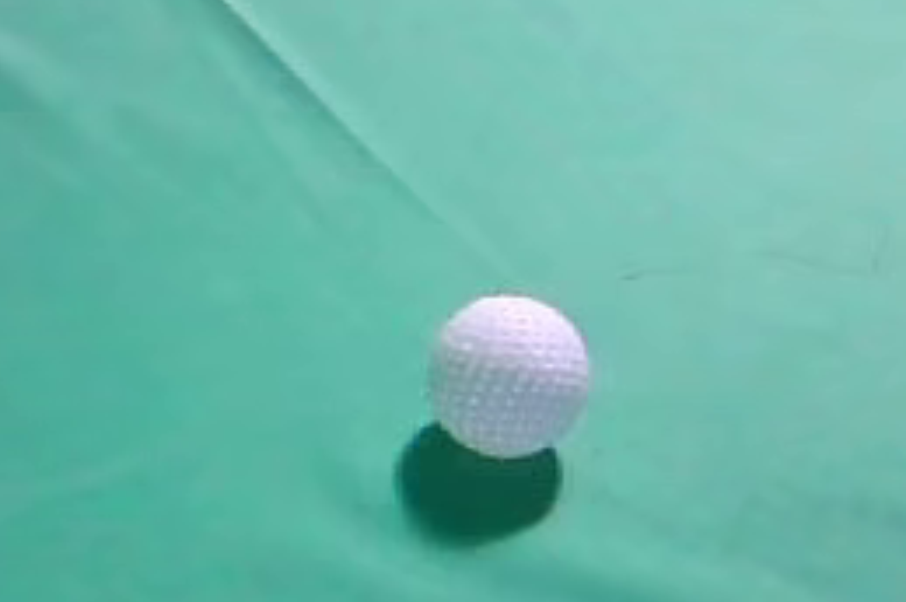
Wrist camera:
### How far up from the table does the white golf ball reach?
About 3.9 cm

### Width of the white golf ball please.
About 3.8 cm

